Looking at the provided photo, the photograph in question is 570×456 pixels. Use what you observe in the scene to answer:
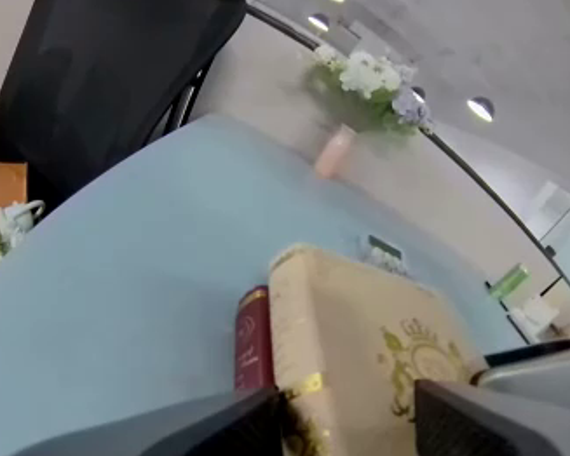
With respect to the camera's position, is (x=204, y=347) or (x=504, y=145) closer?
(x=204, y=347)

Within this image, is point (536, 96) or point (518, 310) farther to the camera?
point (536, 96)

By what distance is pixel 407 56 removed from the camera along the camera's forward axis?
16.919 ft

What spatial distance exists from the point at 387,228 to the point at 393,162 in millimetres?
219

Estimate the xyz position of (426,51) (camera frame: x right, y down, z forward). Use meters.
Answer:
(2.776, -3.855, 4.485)

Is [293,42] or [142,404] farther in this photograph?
[293,42]

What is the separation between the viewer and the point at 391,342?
11.5 cm

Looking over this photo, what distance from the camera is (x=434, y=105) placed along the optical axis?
5513 millimetres

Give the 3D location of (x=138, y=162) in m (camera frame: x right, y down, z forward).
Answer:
(-0.176, -0.079, 0.304)

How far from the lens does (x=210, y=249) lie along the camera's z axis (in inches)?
9.85

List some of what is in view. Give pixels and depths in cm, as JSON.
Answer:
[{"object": "red book", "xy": [251, 359], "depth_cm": 14.0}]

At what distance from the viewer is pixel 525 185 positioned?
10.641 feet

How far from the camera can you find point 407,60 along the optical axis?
520.0 centimetres

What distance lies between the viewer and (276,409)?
0.324 feet

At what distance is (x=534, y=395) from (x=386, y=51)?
273.27 inches

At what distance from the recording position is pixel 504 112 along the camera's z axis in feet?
12.103

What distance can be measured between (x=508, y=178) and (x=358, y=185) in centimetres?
481.2

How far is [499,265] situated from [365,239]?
91.7cm
